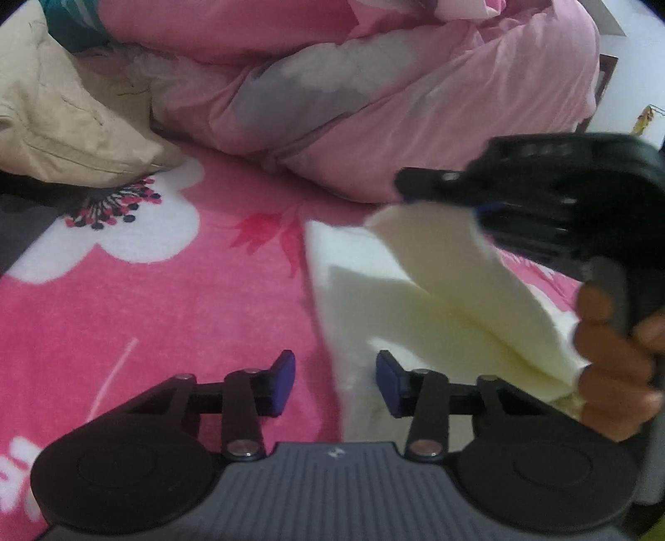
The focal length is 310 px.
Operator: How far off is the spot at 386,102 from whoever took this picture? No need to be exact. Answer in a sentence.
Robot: Its depth is about 25 centimeters.
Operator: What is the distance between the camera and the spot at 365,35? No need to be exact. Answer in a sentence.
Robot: It's 22 centimeters away.
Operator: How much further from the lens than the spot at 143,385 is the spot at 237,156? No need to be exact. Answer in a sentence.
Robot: My estimate is 25 centimeters.
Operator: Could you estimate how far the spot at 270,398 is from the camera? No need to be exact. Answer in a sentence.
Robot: Its depth is about 10 centimeters.
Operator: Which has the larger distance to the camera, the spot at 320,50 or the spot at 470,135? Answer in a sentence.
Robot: The spot at 470,135, it's more distant.
